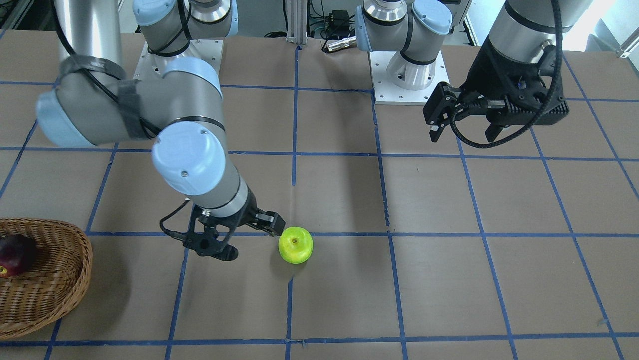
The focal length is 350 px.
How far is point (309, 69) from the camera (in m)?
1.144
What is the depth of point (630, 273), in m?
0.840
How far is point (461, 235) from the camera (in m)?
0.872
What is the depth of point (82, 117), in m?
0.433
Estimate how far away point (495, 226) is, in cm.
89.3
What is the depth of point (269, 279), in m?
0.800
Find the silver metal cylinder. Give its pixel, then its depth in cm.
(344, 43), 117.9 cm
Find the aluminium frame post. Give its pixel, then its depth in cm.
(296, 10), 109.0 cm
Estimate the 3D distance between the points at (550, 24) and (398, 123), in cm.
69.5
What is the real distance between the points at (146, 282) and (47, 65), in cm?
82.0
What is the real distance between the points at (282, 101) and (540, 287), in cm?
83.8
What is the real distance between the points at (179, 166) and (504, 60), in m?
0.385
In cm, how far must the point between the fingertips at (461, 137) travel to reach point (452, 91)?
11.6
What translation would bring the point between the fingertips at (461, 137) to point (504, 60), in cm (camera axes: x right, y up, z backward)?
-1.5, 6.6, 15.9
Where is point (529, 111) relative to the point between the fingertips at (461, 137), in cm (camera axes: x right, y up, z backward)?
0.1, 0.4, 18.0
